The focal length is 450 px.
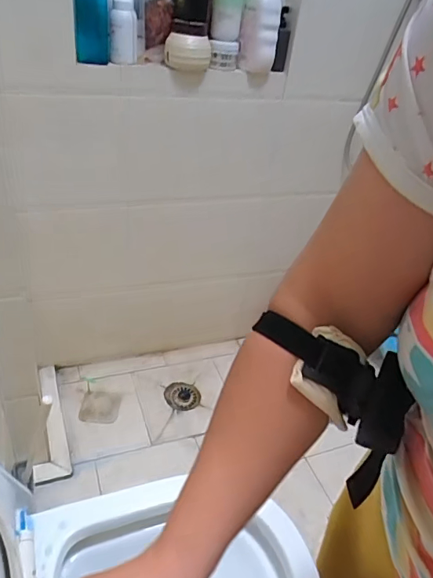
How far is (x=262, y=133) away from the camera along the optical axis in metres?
1.35

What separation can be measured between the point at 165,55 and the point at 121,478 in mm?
1141

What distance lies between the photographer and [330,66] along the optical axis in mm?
1323

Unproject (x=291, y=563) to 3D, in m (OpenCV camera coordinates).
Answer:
(0.122, 0.448, 0.746)

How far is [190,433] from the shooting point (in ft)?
4.66

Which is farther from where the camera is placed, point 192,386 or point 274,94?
point 192,386

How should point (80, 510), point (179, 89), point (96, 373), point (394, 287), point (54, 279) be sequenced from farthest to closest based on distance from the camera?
point (96, 373), point (54, 279), point (179, 89), point (80, 510), point (394, 287)

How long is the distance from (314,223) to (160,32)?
2.691 ft

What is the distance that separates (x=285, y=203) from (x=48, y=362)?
971 millimetres

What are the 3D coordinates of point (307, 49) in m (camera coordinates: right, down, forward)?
(0.252, -0.668, 1.242)

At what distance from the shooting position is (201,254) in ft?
5.04

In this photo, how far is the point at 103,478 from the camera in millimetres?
1269

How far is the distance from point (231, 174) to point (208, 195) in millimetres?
97

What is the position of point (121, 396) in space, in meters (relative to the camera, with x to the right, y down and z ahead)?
(-0.316, 0.359, 1.495)

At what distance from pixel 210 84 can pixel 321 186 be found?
550 mm

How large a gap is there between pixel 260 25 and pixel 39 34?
54.7cm

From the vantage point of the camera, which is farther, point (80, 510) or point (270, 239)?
point (270, 239)

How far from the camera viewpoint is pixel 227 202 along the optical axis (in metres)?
1.44

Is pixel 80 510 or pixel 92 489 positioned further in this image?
pixel 92 489

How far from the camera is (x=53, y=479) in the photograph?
1222 mm

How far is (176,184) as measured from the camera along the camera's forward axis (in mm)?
1407

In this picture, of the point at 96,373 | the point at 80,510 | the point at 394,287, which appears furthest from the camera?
the point at 96,373

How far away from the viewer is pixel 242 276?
1662mm
